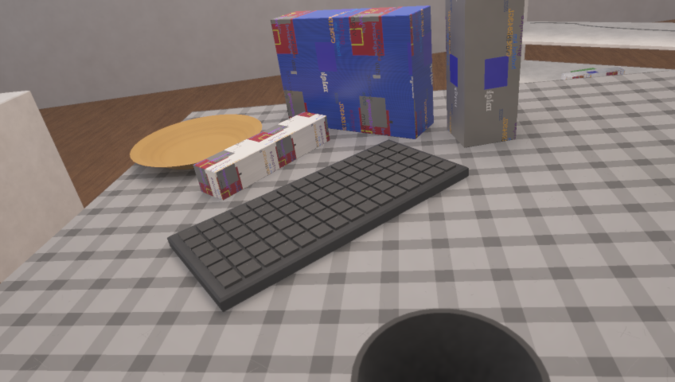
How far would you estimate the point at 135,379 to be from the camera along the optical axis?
324 millimetres

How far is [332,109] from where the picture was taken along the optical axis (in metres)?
0.680

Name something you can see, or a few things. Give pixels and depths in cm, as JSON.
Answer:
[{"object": "keyboard", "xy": [308, 219], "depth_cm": 44.9}, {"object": "box", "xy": [261, 154], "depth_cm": 56.8}, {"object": "plate", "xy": [193, 140], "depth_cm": 72.0}]

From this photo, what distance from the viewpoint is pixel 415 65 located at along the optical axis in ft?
1.919

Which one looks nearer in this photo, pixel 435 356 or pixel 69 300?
pixel 435 356

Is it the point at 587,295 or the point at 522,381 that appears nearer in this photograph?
the point at 522,381

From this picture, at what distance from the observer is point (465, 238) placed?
1.372 ft

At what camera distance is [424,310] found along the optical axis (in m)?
0.228

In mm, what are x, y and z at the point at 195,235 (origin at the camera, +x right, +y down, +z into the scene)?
(-139, 44, 451)

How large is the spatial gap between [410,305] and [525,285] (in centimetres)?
9.1

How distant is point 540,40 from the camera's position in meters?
1.518

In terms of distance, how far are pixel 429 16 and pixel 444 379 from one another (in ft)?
1.581

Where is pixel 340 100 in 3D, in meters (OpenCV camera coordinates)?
(0.004, -0.130, 0.664)

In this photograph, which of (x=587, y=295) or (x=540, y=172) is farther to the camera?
(x=540, y=172)

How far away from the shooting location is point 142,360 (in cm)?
33.8

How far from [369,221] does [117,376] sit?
0.242 meters

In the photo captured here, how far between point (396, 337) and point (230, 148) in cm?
40.9

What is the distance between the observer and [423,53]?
59.8 cm
